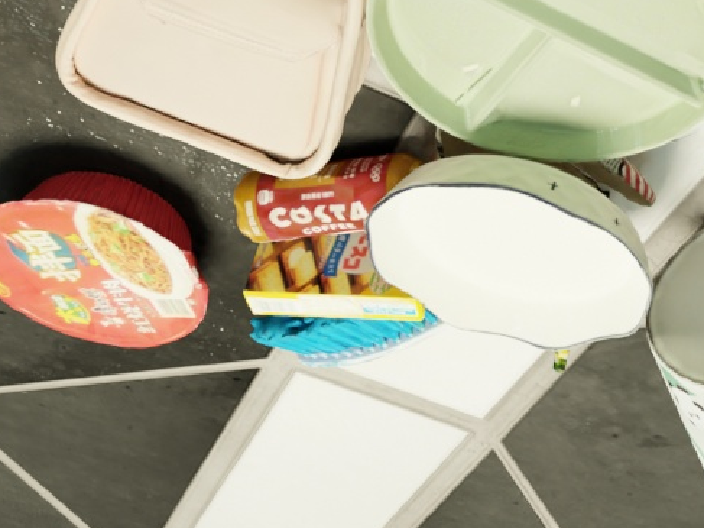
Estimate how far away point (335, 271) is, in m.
1.028
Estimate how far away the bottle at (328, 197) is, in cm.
100.6
